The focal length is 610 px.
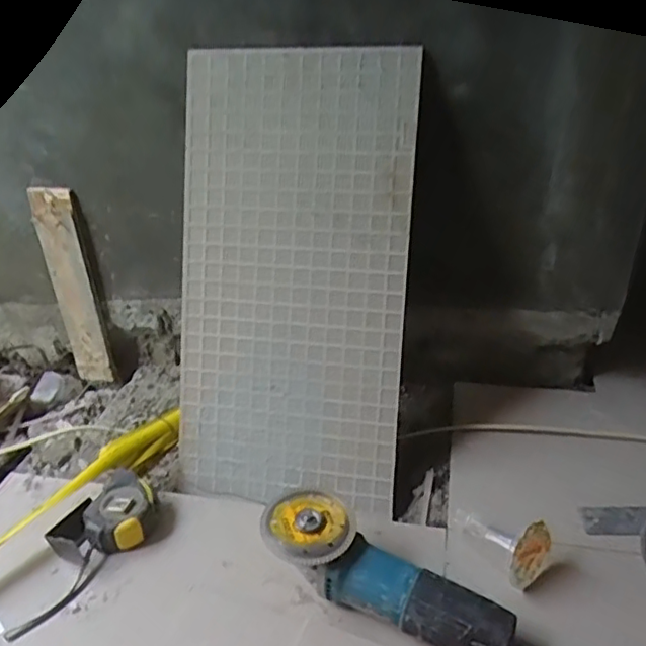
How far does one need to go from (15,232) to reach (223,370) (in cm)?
44.4

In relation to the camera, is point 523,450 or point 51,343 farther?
point 51,343

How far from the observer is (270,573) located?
691 millimetres

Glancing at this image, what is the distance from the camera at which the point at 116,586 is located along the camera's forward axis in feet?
2.245

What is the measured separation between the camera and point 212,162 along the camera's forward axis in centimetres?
79.0

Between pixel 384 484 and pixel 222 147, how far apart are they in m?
0.479

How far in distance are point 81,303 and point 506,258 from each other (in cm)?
67.7

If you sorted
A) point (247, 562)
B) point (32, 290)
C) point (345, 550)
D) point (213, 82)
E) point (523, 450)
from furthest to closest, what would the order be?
1. point (32, 290)
2. point (523, 450)
3. point (213, 82)
4. point (247, 562)
5. point (345, 550)

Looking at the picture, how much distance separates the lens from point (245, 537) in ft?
2.410

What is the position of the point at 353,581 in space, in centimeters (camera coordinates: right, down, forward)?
(3.1, 25.8, 61.3)

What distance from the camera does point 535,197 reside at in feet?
2.599

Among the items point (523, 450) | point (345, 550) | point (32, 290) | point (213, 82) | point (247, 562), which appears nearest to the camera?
point (345, 550)

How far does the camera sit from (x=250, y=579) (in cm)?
68.7

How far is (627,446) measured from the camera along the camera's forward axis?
0.825m

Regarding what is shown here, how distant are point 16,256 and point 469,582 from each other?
842 mm

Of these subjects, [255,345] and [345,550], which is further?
[255,345]

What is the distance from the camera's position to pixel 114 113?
84.5cm

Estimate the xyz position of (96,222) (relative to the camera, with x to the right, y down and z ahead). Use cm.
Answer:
(-34.9, -15.5, 94.7)

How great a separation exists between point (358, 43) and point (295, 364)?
0.410 m

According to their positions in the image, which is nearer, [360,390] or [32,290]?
[360,390]

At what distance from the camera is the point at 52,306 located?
1.054 m

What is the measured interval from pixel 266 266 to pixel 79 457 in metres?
0.417

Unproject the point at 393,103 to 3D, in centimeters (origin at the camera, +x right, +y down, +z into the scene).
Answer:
(8.5, -26.4, 74.2)
